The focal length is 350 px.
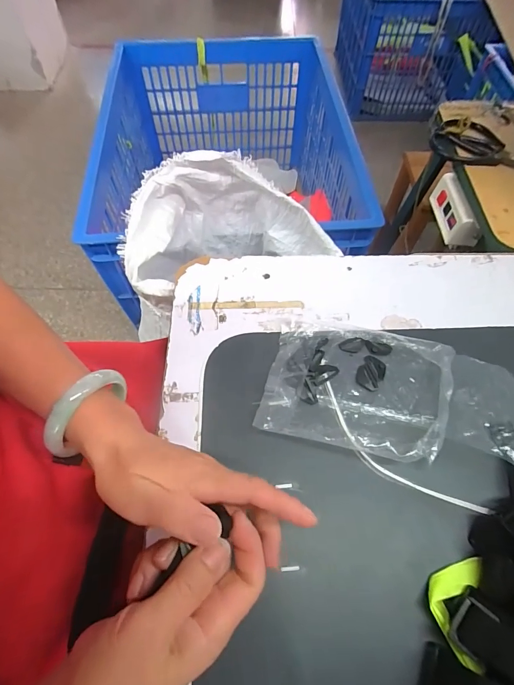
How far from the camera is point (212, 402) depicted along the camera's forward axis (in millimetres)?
355

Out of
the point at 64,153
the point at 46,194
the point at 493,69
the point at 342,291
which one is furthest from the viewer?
the point at 64,153

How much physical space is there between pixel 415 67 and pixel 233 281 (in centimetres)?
197.3

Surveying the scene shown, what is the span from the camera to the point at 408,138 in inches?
61.68

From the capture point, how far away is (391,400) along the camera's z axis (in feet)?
1.172

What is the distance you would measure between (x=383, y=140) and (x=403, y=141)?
0.335ft

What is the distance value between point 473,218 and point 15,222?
1565 mm

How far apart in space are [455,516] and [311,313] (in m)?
0.240

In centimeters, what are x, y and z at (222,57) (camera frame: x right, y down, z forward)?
(-10.4, -85.6, 104.4)

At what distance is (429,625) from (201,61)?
1356 millimetres

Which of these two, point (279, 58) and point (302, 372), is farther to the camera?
point (279, 58)

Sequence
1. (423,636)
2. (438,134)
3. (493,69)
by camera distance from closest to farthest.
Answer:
(423,636), (438,134), (493,69)

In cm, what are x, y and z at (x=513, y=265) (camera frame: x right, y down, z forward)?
(32.9, -9.9, 44.6)

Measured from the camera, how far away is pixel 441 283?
16.94 inches

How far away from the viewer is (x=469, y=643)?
0.245 metres

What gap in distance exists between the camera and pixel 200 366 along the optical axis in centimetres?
37.1

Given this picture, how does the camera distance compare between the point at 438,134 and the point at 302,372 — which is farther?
the point at 438,134

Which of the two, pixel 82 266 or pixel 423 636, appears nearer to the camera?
pixel 423 636

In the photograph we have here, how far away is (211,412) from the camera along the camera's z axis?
0.352 metres

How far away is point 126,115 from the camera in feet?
3.241

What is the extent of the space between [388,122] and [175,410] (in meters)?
1.944

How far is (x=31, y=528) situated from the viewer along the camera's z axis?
10.57 inches

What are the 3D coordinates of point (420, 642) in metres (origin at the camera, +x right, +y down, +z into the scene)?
(0.125, 0.230, 0.267)
